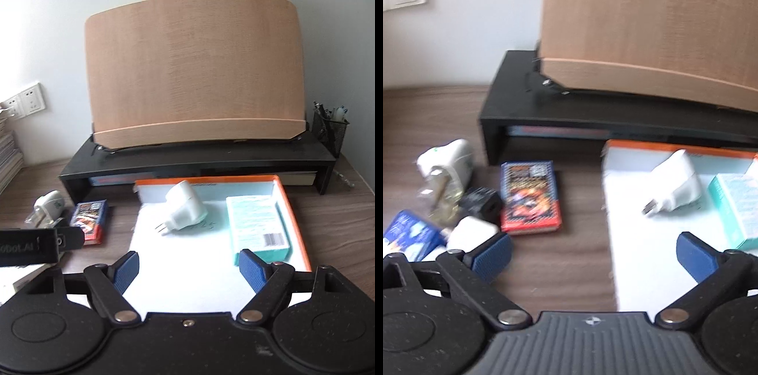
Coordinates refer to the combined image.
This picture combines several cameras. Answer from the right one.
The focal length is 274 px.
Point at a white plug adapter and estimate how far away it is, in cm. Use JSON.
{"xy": [679, 183], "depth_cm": 29.0}
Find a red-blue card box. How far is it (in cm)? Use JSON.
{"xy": [530, 201], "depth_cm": 28.2}
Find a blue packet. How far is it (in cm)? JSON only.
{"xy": [405, 240], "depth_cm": 21.0}
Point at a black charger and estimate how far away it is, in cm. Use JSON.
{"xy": [482, 206], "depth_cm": 24.8}
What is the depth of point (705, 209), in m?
0.325
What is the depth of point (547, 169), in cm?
31.7
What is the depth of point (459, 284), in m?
0.073
